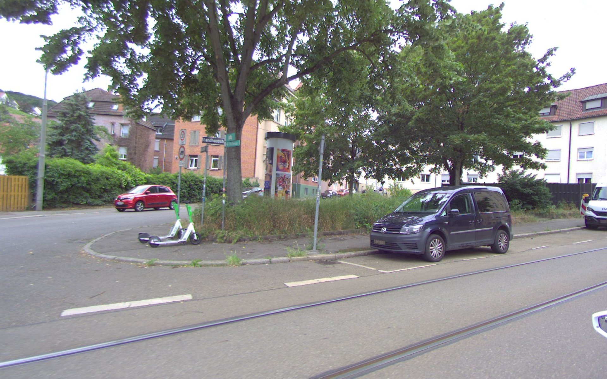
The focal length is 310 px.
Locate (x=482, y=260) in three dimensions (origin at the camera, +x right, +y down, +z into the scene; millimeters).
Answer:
(3887, 1451, 6847)

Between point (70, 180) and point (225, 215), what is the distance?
1399 centimetres

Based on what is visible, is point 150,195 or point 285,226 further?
point 150,195

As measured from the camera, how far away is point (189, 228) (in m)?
8.37

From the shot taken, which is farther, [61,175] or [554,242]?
[61,175]

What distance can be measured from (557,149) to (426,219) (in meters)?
41.5

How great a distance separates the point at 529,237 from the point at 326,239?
740 centimetres

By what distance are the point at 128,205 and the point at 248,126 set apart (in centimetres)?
2117

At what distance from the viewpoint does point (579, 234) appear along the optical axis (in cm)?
1158

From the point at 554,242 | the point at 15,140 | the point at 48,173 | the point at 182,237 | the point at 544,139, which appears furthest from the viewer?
the point at 544,139

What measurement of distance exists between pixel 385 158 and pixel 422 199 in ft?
45.8

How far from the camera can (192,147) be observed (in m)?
40.1

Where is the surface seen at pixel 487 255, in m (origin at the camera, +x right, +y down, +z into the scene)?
(4.30, 1.46, 7.36)

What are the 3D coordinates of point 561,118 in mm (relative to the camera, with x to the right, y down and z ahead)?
(30779, -8532, 37560)

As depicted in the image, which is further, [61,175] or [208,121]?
[61,175]

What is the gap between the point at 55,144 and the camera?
32539mm

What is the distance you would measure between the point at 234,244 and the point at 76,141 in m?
36.6

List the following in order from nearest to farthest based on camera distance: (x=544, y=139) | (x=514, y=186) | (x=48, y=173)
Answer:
(x=48, y=173) → (x=514, y=186) → (x=544, y=139)

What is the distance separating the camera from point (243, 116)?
1045 centimetres

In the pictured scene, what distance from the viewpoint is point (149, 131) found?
48.3 meters

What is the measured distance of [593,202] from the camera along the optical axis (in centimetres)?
1476

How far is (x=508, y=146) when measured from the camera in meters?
14.8

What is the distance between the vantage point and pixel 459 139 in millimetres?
15234
